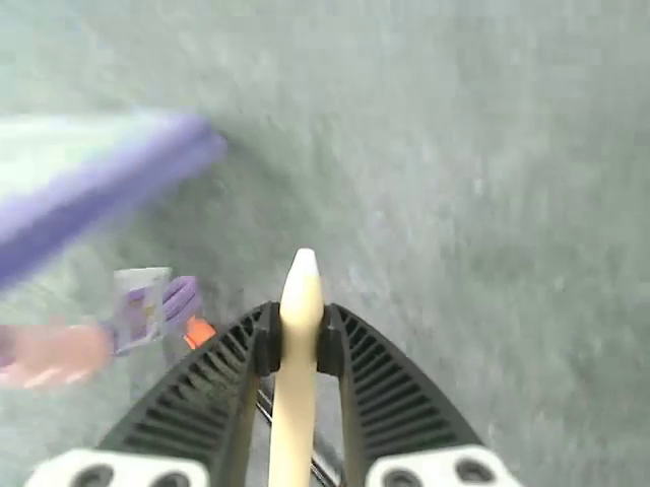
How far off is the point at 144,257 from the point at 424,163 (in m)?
0.166

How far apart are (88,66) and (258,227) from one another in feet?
0.518

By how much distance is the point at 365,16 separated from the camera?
265 millimetres

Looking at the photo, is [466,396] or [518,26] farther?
[518,26]

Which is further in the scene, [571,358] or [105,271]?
[105,271]

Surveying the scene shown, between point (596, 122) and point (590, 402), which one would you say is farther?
point (596, 122)

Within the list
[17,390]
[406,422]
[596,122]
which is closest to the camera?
[406,422]

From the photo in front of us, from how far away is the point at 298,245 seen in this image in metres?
0.250

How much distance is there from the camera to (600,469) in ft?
0.678

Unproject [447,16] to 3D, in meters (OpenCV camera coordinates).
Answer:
(0.062, -0.127, 0.257)

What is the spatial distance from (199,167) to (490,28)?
0.180m

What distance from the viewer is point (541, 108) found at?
0.789 ft

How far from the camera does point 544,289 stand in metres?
0.225

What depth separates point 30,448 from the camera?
0.824 feet

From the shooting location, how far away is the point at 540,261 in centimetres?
22.8

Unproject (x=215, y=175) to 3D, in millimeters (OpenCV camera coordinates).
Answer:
(-69, -40, 265)

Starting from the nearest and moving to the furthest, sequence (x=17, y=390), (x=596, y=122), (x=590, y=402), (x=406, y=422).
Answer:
(x=406, y=422), (x=590, y=402), (x=596, y=122), (x=17, y=390)

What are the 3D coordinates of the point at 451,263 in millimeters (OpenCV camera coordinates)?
(59, 10, 235)

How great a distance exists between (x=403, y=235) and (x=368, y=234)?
1.9 cm

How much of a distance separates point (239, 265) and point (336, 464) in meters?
0.113

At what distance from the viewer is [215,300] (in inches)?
9.91

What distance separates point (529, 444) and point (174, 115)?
26.1 cm

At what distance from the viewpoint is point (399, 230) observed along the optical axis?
0.242 metres
